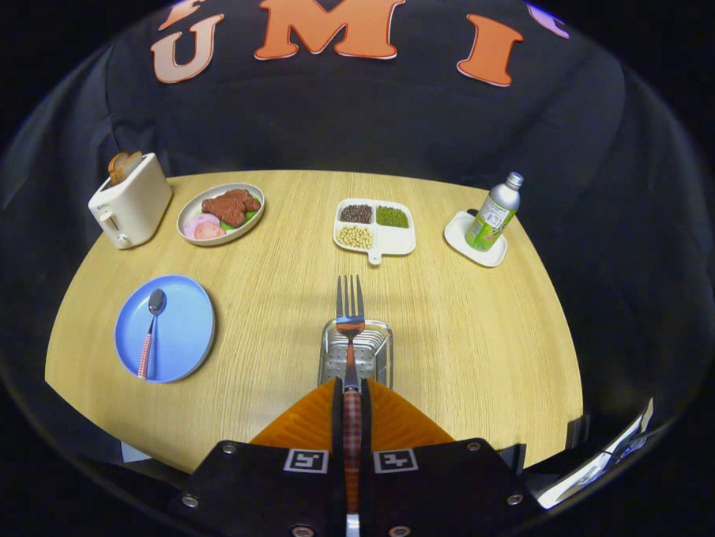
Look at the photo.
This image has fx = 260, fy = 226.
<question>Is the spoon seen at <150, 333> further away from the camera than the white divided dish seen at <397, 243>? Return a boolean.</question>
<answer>false</answer>
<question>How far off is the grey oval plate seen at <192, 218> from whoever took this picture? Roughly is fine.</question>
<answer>about 48 centimetres</answer>
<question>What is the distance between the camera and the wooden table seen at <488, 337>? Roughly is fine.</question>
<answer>about 36 centimetres</answer>
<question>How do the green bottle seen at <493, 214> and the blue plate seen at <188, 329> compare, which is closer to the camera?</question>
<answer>the blue plate</answer>
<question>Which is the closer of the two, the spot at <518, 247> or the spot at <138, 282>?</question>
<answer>the spot at <138, 282></answer>
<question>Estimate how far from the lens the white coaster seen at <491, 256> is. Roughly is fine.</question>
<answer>about 47 centimetres</answer>
